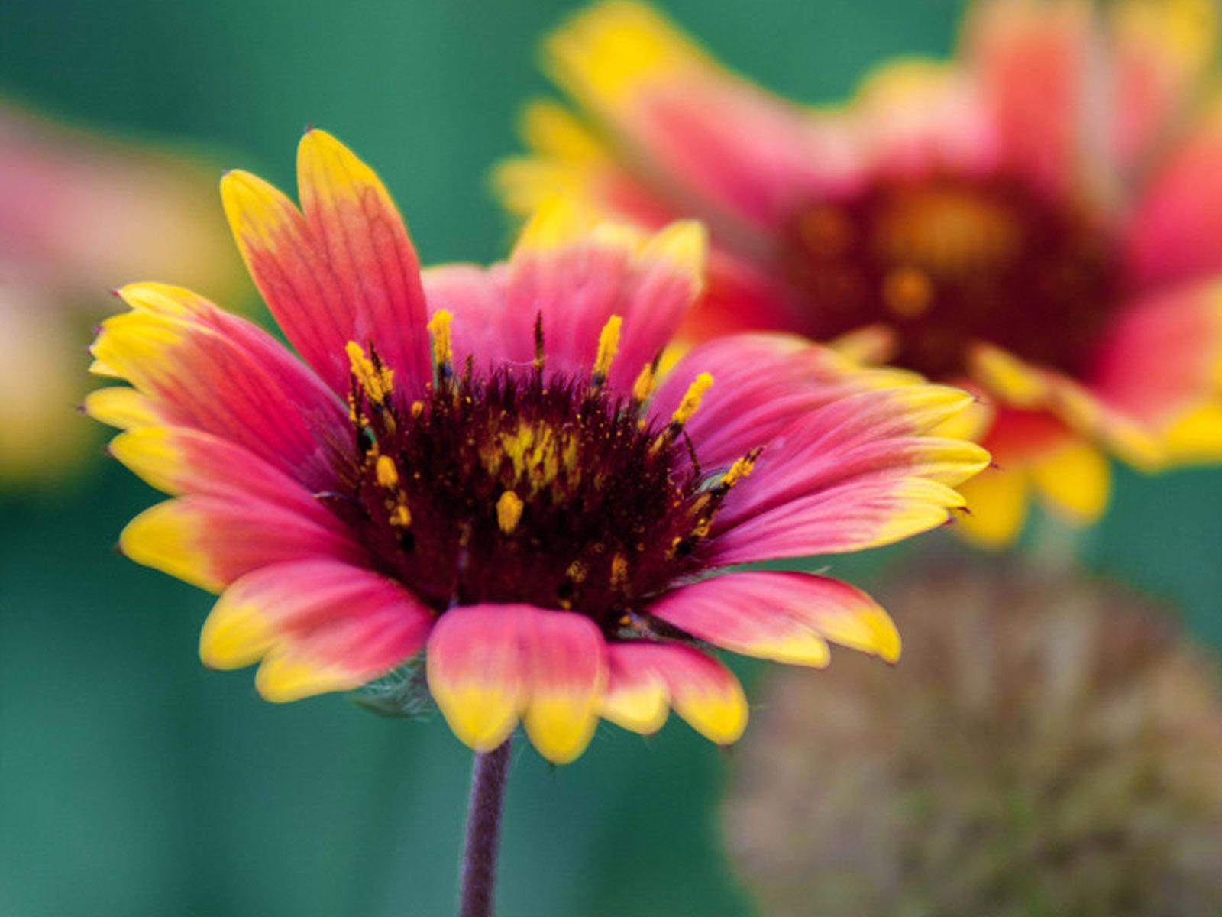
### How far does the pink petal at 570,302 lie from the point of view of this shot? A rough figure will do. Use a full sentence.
The z-distance from the camera to the pink petal at 570,302 is 188 mm.

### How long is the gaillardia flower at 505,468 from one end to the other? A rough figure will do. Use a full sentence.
The object referred to as the gaillardia flower at 505,468 is roughly 57 mm long.

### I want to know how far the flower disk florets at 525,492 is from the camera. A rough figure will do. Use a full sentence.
The depth at the flower disk florets at 525,492 is 174 mm.

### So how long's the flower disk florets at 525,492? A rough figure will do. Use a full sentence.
The object referred to as the flower disk florets at 525,492 is roughly 25 mm long.

